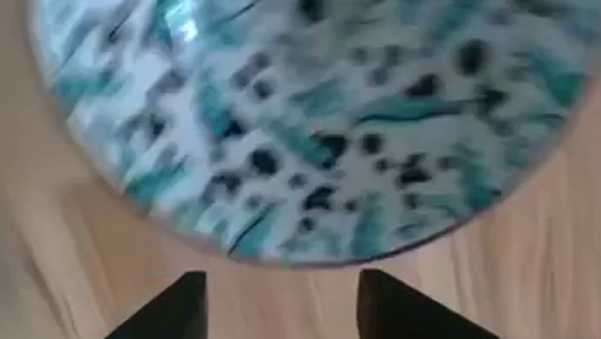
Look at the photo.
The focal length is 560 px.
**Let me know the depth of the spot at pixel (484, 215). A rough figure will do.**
7 inches

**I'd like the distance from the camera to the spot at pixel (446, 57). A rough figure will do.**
7 inches

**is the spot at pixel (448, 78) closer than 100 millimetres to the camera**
no

